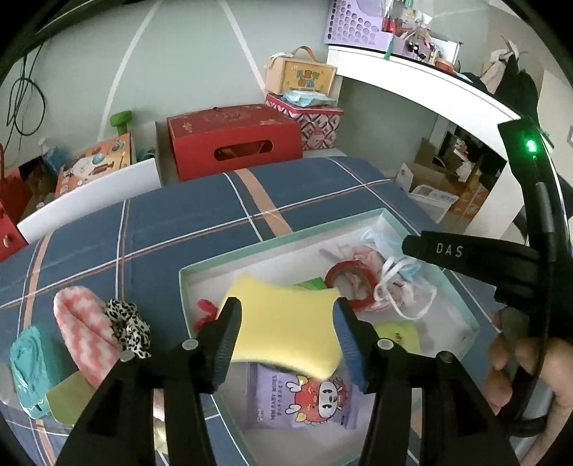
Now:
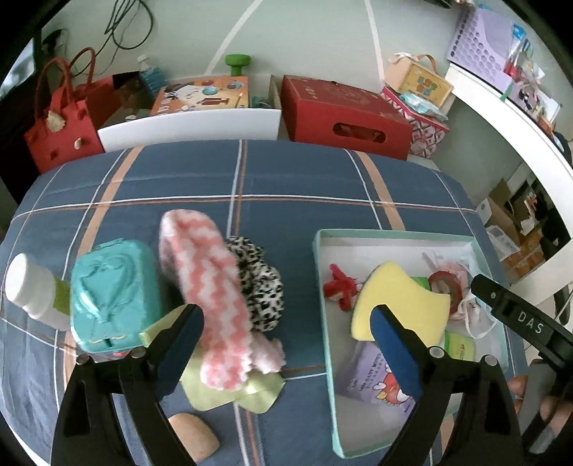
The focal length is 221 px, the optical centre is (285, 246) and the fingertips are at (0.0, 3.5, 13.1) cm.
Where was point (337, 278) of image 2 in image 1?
[207, 313]
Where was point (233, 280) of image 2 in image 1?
[109, 340]
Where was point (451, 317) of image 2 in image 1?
[370, 308]
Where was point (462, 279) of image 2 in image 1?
[373, 261]
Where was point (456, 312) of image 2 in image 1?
[375, 301]
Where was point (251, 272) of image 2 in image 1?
[126, 329]
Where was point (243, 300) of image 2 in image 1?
[116, 357]
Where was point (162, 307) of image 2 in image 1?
[63, 373]
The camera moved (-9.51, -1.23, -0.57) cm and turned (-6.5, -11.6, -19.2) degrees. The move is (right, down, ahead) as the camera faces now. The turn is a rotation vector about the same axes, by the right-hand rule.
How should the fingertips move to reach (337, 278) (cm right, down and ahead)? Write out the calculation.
Match in image 1: (207, 313)
Lens distortion: too large to triangulate
Depth by eye: about 21.3 cm
Right of the camera = (x - centre x) * depth / focal length = (337 - 285) * 21.3 / 221 = 5.0 cm
Down from the camera = (y - centre y) * depth / focal length = (278 - 246) * 21.3 / 221 = 3.1 cm
Offset = (right, down, depth) - fingertips = (5.0, 3.1, 21.3) - (0.0, 3.5, 13.1) = (5.0, -0.4, 8.2) cm
Is that point where the fingertips would close? no
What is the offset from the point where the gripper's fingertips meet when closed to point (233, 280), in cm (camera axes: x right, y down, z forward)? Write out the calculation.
Match in image 1: (109, 340)
Lens distortion: too large to triangulate
Depth by eye: about 17.3 cm
Right of the camera = (x - centre x) * depth / focal length = (233 - 285) * 17.3 / 221 = -4.1 cm
Down from the camera = (y - centre y) * depth / focal length = (280 - 246) * 17.3 / 221 = 2.7 cm
Offset = (right, down, depth) - fingertips = (-4.1, 2.7, 17.3) - (0.0, 3.5, 13.1) = (-4.1, -0.8, 4.2) cm
Is that point where the fingertips would close? no
